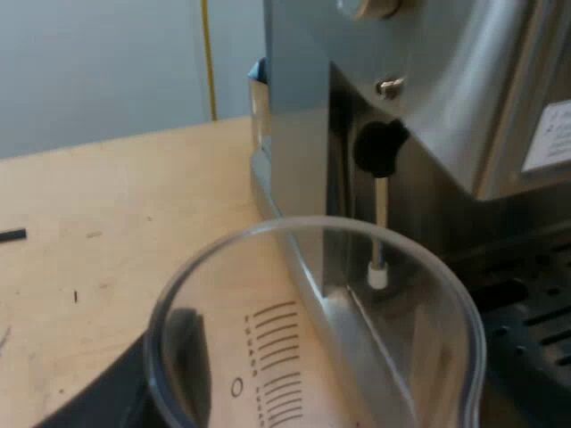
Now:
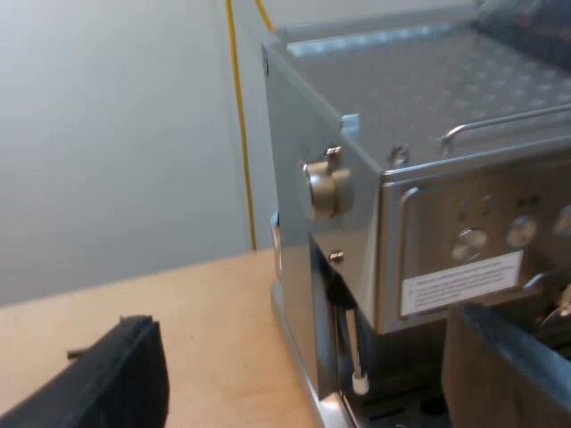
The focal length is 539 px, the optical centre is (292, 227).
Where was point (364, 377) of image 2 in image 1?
[384, 268]
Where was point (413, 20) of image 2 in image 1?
out of view
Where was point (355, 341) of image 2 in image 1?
[382, 220]
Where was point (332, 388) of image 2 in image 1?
[337, 282]
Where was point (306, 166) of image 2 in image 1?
out of view
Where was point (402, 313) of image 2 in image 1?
[525, 167]
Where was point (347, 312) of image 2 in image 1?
[377, 181]
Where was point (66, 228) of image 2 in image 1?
out of view
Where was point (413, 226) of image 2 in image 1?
out of view
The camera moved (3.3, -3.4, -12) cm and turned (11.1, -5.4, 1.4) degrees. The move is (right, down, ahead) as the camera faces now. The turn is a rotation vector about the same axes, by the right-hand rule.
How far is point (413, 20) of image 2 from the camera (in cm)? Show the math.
In image 1: out of view, so can't triangulate
Depth by eye ≈ 43.4 cm
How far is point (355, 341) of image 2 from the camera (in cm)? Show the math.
In image 1: (382, 220)
Lens distortion: small
With the camera's turn undone = (382, 220) rotated by (-11.1, 5.4, -1.4) degrees = (438, 324)
Parallax in x = 438 − 355 = 83 px
Pixels from centre = 438 − 292 = 146 px
Depth = (focal length × move right − pixels from centre × move ahead) ÷ parallax = (539 × 3.3 − 146 × (-12)) ÷ 83 = (1778.7 − (-1752)) ÷ 83 = 3530.7 ÷ 83 = 42.5 cm
